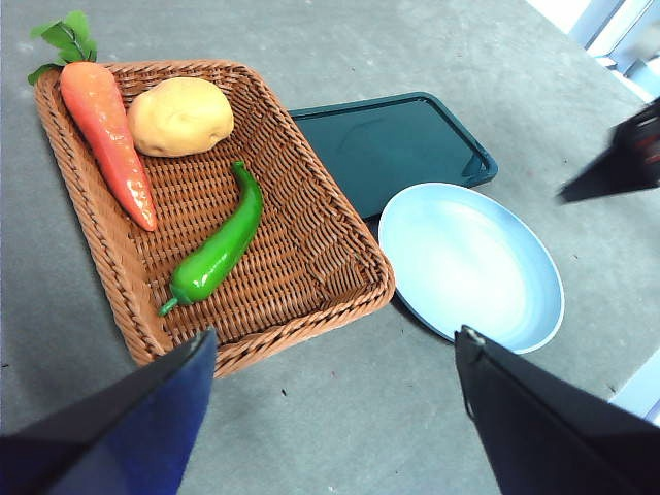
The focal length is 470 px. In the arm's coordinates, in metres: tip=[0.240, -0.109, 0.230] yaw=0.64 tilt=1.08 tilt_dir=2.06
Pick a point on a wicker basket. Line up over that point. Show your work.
Wicker basket: pixel (308, 258)
Going straight down, the gripper lands: below the image
Gap right in the image ≈ 0.029 m
Gap up in the image ≈ 0.195 m
Image right, in the arm's axes = (cos(yaw), sin(yaw)) = (cos(0.64), sin(0.64)) = (0.802, 0.597)
Image up, in the arm's axes = (-sin(yaw), cos(yaw)) = (-0.597, 0.802)
Move = gap right * image right + gap up * image up = 0.029 * (0.802, 0.597) + 0.195 * (-0.597, 0.802) = (-0.093, 0.174) m
New position = tip + move = (0.240, -0.109) + (-0.093, 0.174) = (0.147, 0.065) m
Distance to move = sqrt((-0.093)^2 + 0.174^2) = 0.197 m
Lined up already (within 0.02 m)? 0.197 >= 0.02, so no
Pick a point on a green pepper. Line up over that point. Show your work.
Green pepper: pixel (218, 254)
Going straight down, the gripper lands: below the image
Gap right in the image ≈ -0.046 m
Gap up in the image ≈ 0.160 m
Image right, in the arm's axes = (cos(yaw), sin(yaw)) = (cos(0.64), sin(0.64)) = (0.802, 0.597)
Image up, in the arm's axes = (-sin(yaw), cos(yaw)) = (-0.597, 0.802)
Move = gap right * image right + gap up * image up = -0.046 * (0.802, 0.597) + 0.160 * (-0.597, 0.802) = (-0.132, 0.101) m
New position = tip + move = (0.240, -0.109) + (-0.132, 0.101) = (0.108, -0.008) m
Distance to move = sqrt((-0.132)^2 + 0.101^2) = 0.166 m
Lined up already (within 0.02 m)? 0.166 >= 0.02, so no
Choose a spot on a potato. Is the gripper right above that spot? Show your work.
Potato: pixel (180, 117)
Going straight down, the gripper lands: below the image
Gap right in the image ≈ -0.096 m
Gap up in the image ≈ 0.272 m
Image right, in the arm's axes = (cos(yaw), sin(yaw)) = (cos(0.64), sin(0.64)) = (0.802, 0.597)
Image up, in the arm's axes = (-sin(yaw), cos(yaw)) = (-0.597, 0.802)
Move = gap right * image right + gap up * image up = -0.096 * (0.802, 0.597) + 0.272 * (-0.597, 0.802) = (-0.239, 0.161) m
New position = tip + move = (0.240, -0.109) + (-0.239, 0.161) = (0.001, 0.052) m
Distance to move = sqrt((-0.239)^2 + 0.161^2) = 0.288 m
Lined up (within 0.02 m)? 0.288 >= 0.02, so no
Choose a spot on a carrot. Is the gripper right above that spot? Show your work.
Carrot: pixel (106, 139)
Going straight down, the gripper lands: below the image
Gap right in the image ≈ -0.143 m
Gap up in the image ≈ 0.234 m
Image right, in the arm's axes = (cos(yaw), sin(yaw)) = (cos(0.64), sin(0.64)) = (0.802, 0.597)
Image up, in the arm's axes = (-sin(yaw), cos(yaw)) = (-0.597, 0.802)
Move = gap right * image right + gap up * image up = -0.143 * (0.802, 0.597) + 0.234 * (-0.597, 0.802) = (-0.254, 0.102) m
New position = tip + move = (0.240, -0.109) + (-0.254, 0.102) = (-0.014, -0.007) m
Distance to move = sqrt((-0.254)^2 + 0.102^2) = 0.274 m
Lined up (within 0.02 m)? 0.274 >= 0.02, so no
